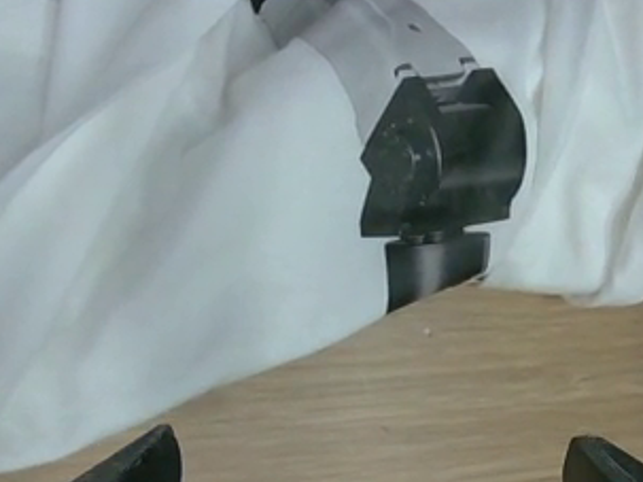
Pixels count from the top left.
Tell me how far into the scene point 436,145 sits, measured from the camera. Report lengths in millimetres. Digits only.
286
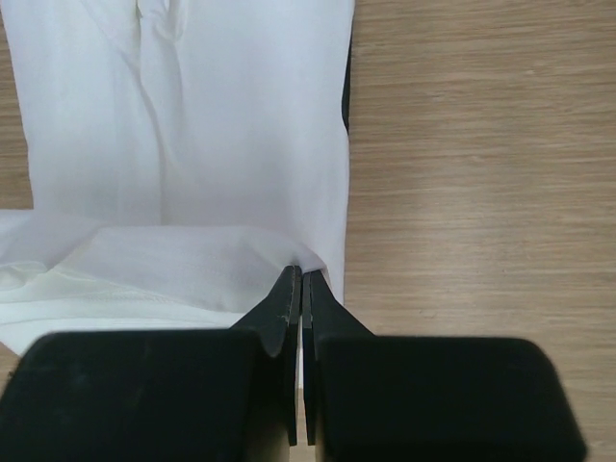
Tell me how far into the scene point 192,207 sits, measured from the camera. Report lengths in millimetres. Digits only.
251
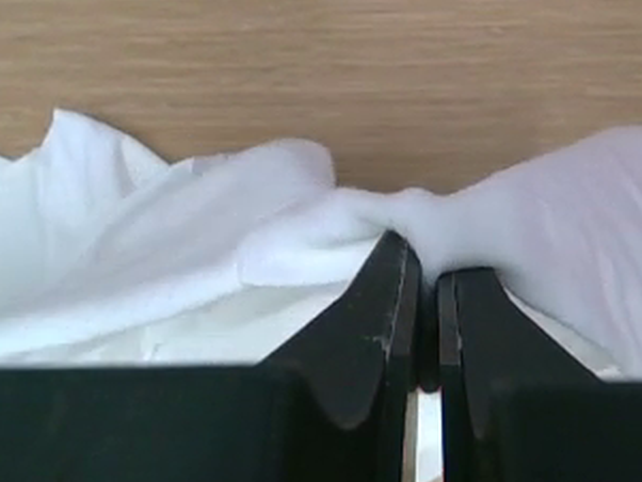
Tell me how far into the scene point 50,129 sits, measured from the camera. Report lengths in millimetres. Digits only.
549
